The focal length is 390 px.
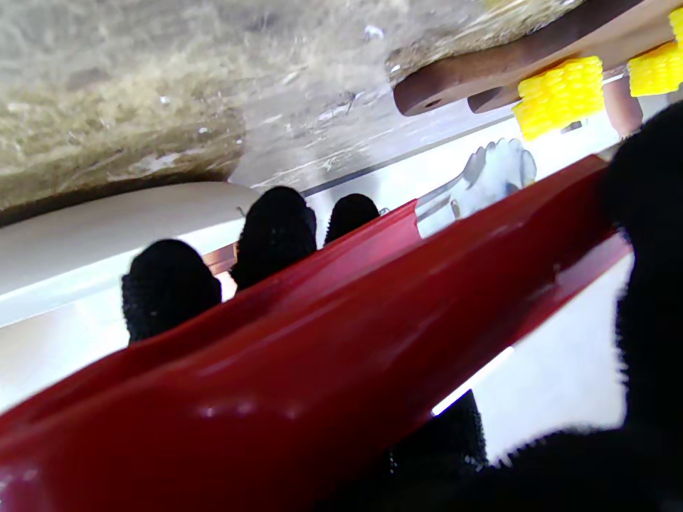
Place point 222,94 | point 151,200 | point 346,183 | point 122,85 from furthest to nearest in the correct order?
point 346,183, point 151,200, point 222,94, point 122,85

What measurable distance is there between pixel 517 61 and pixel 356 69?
0.334ft

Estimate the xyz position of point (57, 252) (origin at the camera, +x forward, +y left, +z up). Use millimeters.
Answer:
(158, 115, 2)

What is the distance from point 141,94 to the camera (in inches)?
4.63

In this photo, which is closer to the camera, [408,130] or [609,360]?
[408,130]

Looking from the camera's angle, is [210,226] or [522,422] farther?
[522,422]

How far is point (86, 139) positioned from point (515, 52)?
0.674ft

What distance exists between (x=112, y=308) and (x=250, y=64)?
1.922 ft

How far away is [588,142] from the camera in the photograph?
28.43 inches

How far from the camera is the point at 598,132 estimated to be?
721 millimetres

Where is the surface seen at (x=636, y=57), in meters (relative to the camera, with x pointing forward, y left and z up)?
(0.336, -0.262, 0.176)

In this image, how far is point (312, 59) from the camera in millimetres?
137

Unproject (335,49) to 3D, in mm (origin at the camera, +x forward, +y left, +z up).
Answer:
(136, 2, 72)

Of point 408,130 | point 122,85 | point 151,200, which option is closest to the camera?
point 122,85

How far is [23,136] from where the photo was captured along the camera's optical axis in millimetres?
116

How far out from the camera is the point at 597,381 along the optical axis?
2.344ft

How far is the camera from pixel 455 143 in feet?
2.221

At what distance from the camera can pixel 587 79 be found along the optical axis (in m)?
0.226

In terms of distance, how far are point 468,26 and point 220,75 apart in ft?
0.347

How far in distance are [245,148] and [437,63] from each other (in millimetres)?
110

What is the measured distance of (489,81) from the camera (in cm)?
20.7

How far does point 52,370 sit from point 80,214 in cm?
57.1

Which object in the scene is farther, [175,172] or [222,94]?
[175,172]
